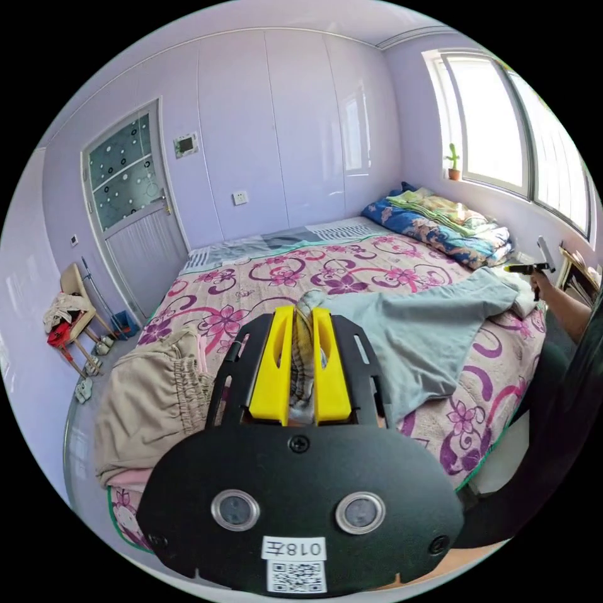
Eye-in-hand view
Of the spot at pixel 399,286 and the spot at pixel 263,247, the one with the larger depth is the spot at pixel 263,247.
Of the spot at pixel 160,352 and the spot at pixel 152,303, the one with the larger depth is the spot at pixel 152,303.
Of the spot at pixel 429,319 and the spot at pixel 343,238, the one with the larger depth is the spot at pixel 343,238.
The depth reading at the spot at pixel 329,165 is 1.20 m.
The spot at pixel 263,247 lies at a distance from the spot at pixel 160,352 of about 0.85 m.
